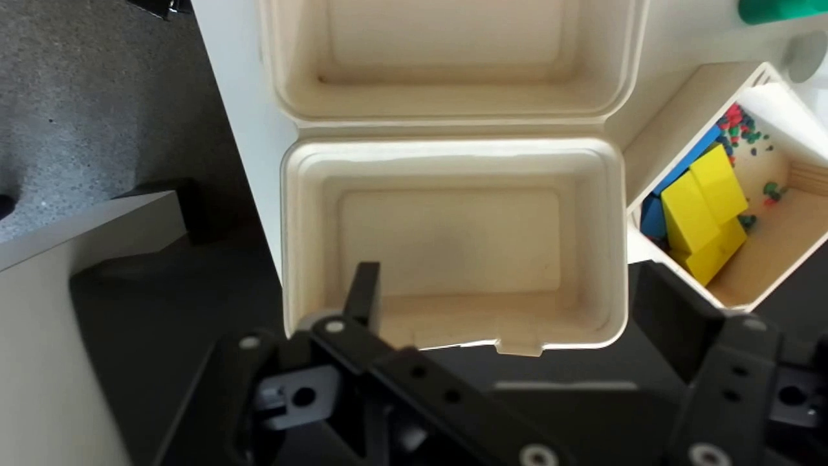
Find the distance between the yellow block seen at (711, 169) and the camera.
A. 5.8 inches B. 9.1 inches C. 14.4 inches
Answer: C.
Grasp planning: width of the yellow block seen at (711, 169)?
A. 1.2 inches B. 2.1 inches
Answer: A.
